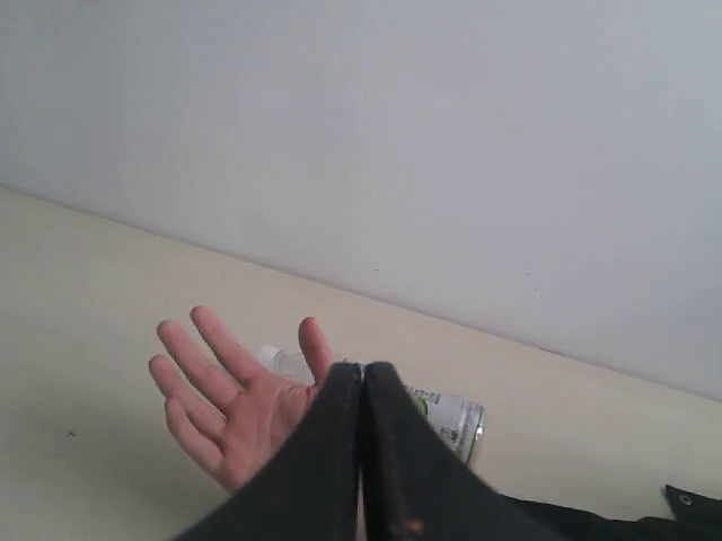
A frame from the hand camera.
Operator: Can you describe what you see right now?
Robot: An open hand is held in front of a clear bottle lying on its side on a pale surface, with a plain light wall behind and dark shapes in the foreground.
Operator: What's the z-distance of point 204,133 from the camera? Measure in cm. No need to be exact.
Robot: 75
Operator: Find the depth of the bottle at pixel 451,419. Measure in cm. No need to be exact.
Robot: 49
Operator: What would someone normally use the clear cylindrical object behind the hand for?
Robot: It looks like a bottle, which is normally used for holding a drink or another liquid.
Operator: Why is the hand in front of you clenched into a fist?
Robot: It isn't clenched; the hand is open with its fingers spread.
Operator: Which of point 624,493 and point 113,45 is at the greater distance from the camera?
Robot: point 113,45
